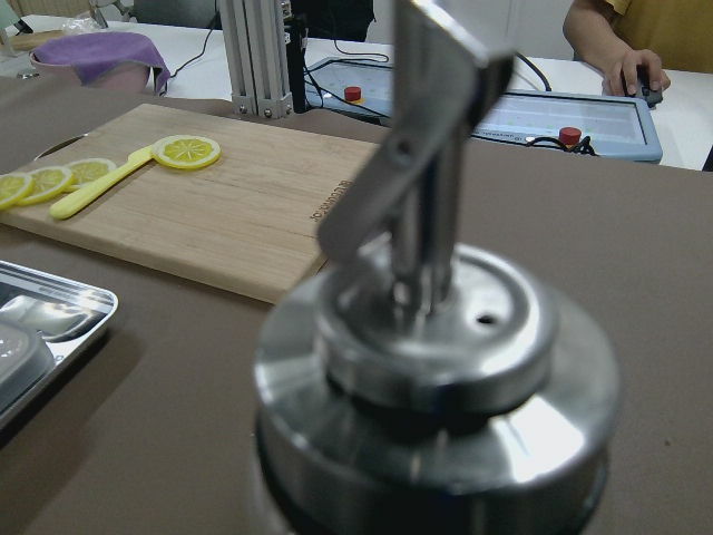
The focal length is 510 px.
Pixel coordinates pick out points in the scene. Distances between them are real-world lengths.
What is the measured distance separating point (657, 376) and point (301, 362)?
262 mm

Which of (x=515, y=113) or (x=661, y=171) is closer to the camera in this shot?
(x=661, y=171)

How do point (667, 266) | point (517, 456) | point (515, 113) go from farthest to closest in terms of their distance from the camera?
point (515, 113)
point (667, 266)
point (517, 456)

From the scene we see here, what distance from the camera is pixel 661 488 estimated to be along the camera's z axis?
0.836ft

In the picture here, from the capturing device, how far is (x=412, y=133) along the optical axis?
109mm

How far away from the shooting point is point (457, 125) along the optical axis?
4.12 inches

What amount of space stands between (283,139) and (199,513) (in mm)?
382

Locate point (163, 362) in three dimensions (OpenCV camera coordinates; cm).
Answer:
(-12.2, 6.1, 32.3)

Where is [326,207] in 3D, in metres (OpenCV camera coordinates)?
(-0.026, -0.049, 0.432)

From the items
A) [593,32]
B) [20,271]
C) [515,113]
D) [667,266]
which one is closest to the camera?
[20,271]

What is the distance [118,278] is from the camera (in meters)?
0.389

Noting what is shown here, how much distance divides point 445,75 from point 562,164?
1.526 ft

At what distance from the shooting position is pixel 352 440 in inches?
4.86

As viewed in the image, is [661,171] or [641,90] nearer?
[661,171]

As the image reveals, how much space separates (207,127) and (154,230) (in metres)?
0.196

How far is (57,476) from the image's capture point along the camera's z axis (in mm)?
263

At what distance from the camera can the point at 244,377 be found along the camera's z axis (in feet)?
1.026

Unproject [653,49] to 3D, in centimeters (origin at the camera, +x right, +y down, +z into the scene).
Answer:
(62.2, -45.6, 108.1)

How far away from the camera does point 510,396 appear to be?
121mm

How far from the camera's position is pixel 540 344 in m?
0.124

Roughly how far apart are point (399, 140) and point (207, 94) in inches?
37.89

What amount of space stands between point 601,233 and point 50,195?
467 millimetres

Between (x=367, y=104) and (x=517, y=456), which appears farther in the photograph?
(x=367, y=104)
